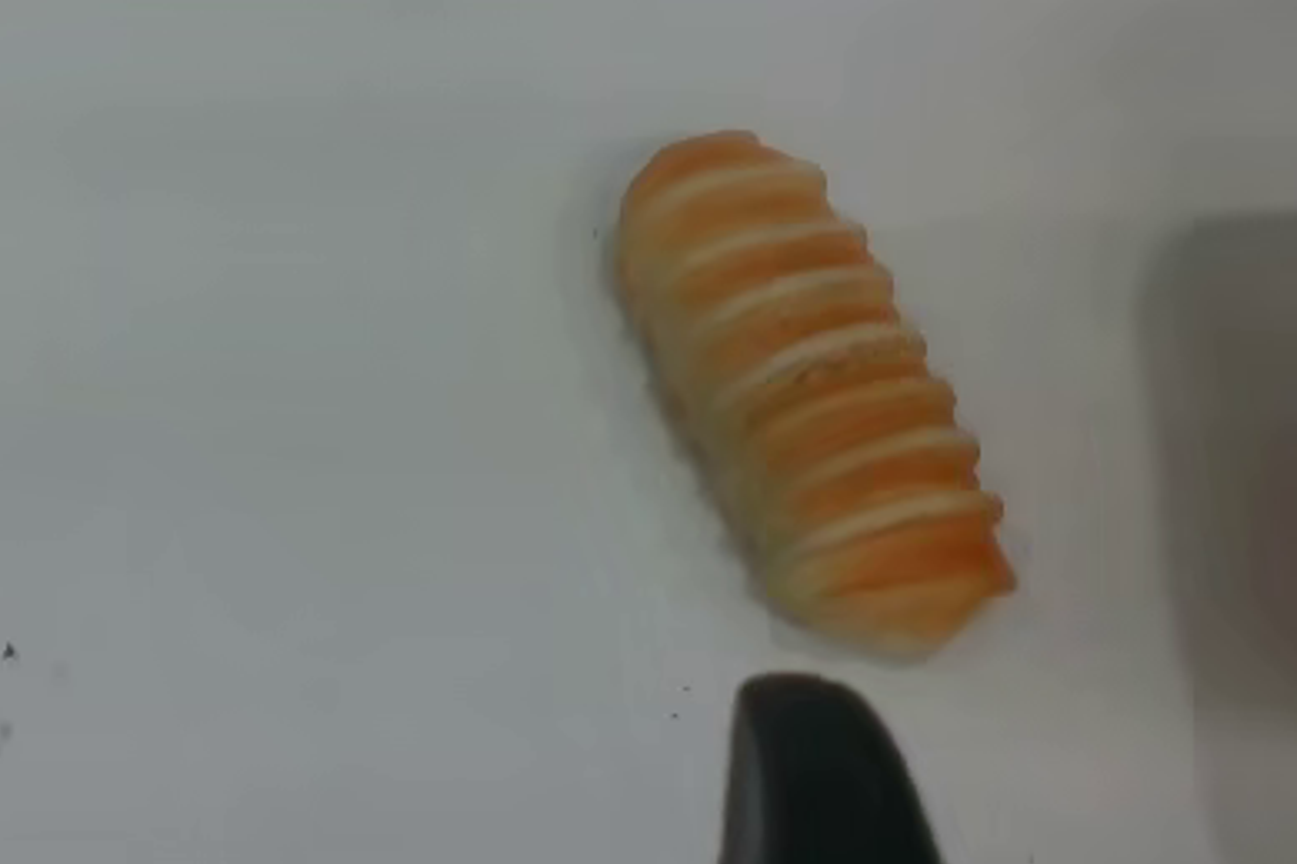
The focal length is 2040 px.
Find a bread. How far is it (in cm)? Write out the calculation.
Pixel: (801, 395)
Opposite edges: (672, 148), (941, 643)
Size in pixels = √((941 - 672)² + (643 - 148)²) = 563 px
Actual size ≈ 14.5 cm
Distance from the camera = focal length · actual size / size in pixels = 2040 · 14.5 / 563 = 52.5 cm
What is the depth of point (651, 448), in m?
0.535
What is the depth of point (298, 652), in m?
0.506
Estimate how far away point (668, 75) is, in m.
0.594
